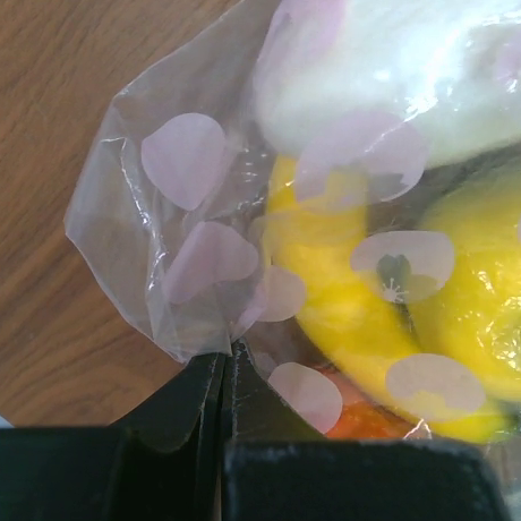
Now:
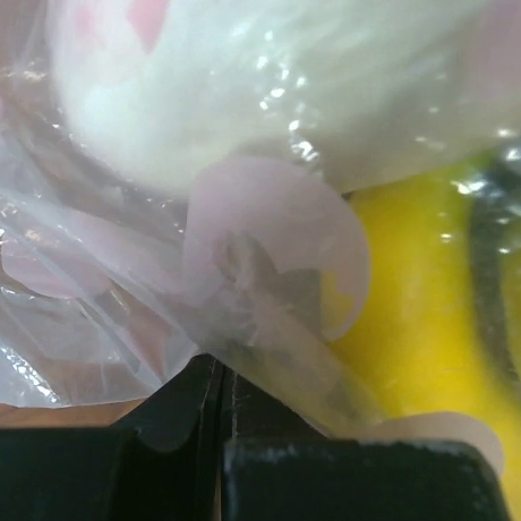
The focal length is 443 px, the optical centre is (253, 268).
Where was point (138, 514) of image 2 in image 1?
on the gripper
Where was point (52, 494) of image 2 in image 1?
on the gripper
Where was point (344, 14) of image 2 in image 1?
out of view
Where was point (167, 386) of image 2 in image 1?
on the gripper
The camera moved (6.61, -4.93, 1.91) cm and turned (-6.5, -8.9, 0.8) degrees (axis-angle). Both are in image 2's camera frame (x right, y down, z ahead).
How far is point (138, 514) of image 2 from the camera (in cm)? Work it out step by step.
Same point in image 1: it moves with the camera, so can't triangulate
Depth ≈ 4.1 cm
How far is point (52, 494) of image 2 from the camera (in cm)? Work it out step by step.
Same point in image 1: it moves with the camera, so can't triangulate
Depth ≈ 3.1 cm
